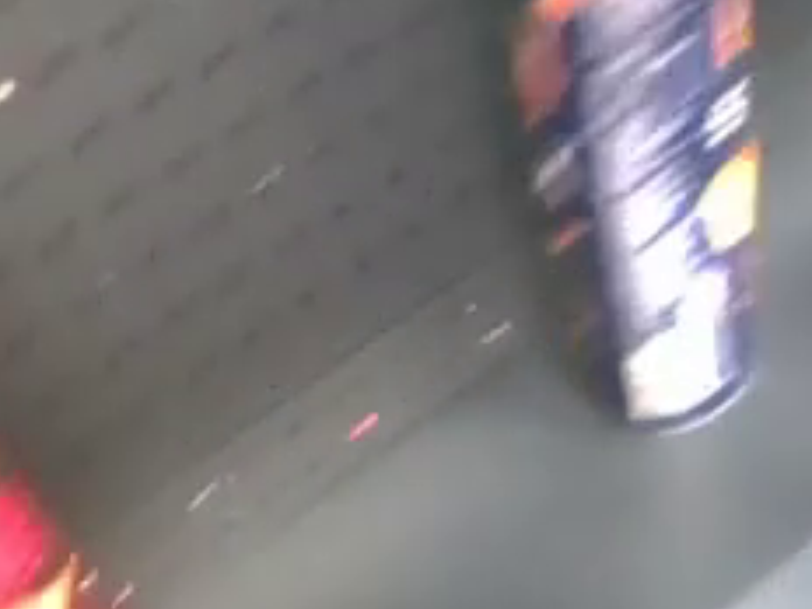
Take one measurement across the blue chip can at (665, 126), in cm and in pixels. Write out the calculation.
Physical size ≈ 7.3 cm
Edges: (530, 131), (750, 123)
Size in pixels = √((750 − 530)² + (131 − 123)²) = 220 px
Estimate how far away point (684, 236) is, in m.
0.392
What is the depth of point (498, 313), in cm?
49.2
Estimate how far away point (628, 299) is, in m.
0.412
